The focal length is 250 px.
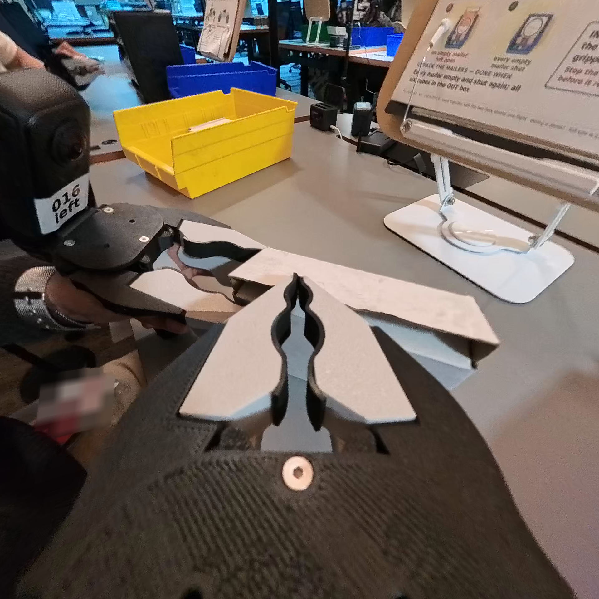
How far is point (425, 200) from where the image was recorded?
0.449 metres

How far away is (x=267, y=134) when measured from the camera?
0.495m

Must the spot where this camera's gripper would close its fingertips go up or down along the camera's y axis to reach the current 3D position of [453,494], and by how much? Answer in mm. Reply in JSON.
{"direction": "down", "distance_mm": 51}

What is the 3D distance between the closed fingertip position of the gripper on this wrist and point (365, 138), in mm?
612

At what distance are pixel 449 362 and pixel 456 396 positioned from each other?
0.393 feet

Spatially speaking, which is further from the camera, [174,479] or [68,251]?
[68,251]

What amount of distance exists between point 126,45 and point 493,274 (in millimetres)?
1143

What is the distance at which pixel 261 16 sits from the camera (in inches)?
146.64

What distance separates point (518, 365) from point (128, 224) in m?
0.368

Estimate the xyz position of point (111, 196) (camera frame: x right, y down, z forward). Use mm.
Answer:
(-349, -192, 466)

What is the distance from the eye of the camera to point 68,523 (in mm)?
47

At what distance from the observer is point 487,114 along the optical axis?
0.788 feet

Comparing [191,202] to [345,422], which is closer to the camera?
[345,422]

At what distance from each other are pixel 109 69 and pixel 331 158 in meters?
1.560

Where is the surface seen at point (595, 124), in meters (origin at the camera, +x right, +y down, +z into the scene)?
(0.229, -0.135, 0.194)

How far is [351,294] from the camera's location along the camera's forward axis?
158mm

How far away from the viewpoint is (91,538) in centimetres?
4.3

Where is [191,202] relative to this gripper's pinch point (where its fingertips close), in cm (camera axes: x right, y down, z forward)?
(-19.4, -16.1, 30.1)

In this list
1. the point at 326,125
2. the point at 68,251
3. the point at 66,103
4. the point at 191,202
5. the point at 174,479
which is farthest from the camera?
the point at 326,125

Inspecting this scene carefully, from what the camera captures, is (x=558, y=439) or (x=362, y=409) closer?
(x=362, y=409)

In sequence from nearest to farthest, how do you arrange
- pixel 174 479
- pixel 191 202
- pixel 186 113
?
pixel 174 479 < pixel 191 202 < pixel 186 113

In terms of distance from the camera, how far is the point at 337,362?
0.079m

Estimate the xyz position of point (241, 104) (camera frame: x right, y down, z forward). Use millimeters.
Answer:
(-137, -464, 597)

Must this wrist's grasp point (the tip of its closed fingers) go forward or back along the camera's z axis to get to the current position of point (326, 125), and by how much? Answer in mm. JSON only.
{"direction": "forward", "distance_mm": 539}

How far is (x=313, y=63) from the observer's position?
2.290 m

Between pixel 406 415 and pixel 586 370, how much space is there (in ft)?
1.025

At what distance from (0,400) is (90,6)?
557.1cm
